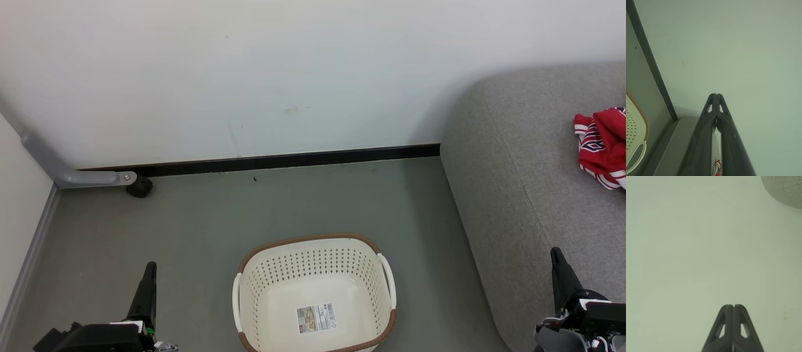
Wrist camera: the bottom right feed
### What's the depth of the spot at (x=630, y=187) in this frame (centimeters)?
That's 56.1cm.

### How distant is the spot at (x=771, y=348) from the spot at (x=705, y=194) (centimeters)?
It comes to 56.0cm.

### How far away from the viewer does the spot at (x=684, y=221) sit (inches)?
I'd say 23.5in.

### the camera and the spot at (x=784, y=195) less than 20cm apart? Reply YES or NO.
NO

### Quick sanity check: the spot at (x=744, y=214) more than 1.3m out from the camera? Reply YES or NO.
NO

